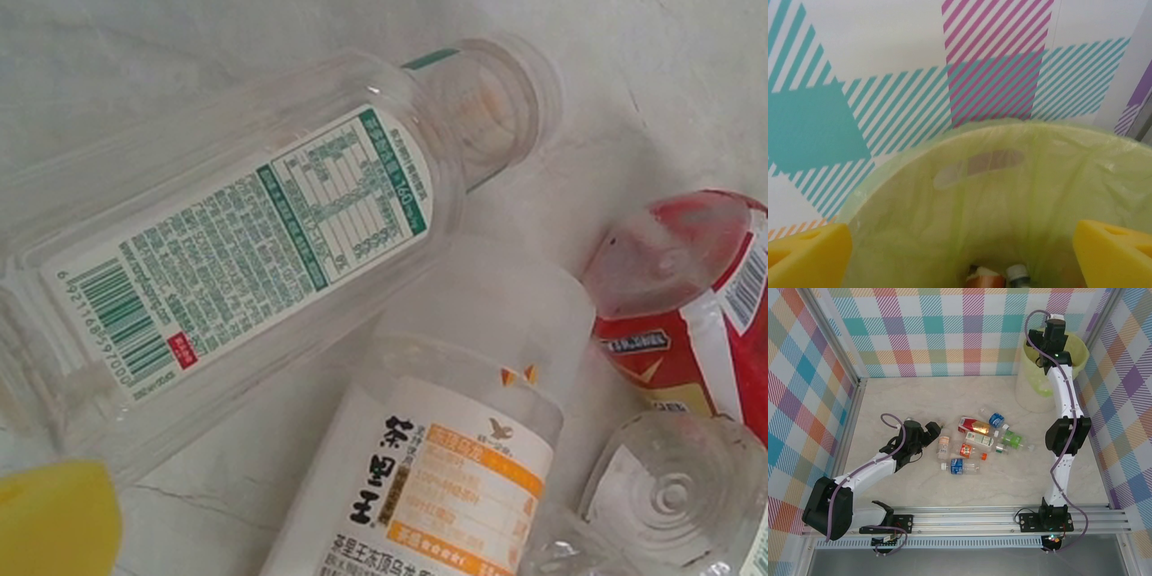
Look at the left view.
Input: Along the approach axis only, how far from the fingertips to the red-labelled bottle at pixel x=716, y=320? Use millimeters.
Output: 121 millimeters along the approach axis.
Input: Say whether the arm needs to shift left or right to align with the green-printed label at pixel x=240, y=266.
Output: It's left for the green-printed label at pixel x=240, y=266.
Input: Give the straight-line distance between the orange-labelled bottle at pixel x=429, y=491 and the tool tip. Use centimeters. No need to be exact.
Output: approx 7 centimeters
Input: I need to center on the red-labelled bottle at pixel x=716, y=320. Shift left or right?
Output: It's right for the red-labelled bottle at pixel x=716, y=320.
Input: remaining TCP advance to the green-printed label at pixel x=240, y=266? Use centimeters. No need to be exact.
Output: Something like 4 centimeters.
